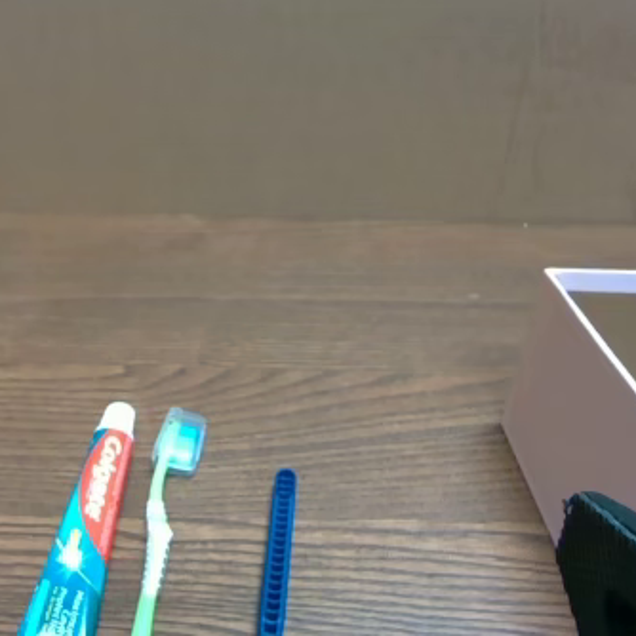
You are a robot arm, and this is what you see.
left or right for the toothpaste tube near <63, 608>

Looks like left.

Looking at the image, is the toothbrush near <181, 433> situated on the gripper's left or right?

left

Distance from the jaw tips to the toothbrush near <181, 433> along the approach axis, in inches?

Something like 7.7in.

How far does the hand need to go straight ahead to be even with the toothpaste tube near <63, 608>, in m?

Looks like 0.093m.

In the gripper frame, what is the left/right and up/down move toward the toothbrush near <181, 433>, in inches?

Go 1.7in left and 5.6in down.

